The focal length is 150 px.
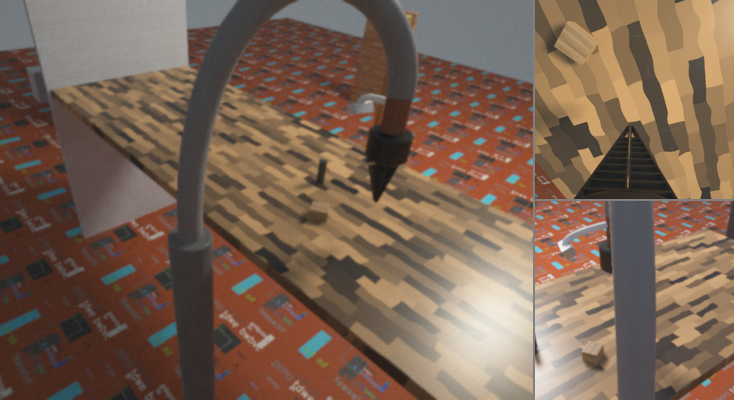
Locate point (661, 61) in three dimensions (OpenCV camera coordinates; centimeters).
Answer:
(4.1, -5.7, 23.1)

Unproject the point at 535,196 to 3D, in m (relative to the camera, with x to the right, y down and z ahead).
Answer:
(-0.974, 0.949, 1.462)

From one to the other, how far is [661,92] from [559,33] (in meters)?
0.18

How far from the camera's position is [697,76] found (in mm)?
241

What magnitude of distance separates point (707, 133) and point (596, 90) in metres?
0.22

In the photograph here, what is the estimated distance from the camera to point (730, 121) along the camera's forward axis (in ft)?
0.91

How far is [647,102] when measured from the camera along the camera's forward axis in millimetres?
259

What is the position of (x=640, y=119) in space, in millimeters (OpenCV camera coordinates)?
(11, 36, 273)

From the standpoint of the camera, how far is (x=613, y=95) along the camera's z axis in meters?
0.25

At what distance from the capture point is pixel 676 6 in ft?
0.66

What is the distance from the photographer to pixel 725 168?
0.33 m

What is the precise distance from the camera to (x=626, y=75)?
23.9 centimetres

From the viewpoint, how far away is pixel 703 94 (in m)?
0.25

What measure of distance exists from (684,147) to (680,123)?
0.197 feet

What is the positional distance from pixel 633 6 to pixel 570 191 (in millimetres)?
406

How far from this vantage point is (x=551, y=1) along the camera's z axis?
19.6 centimetres
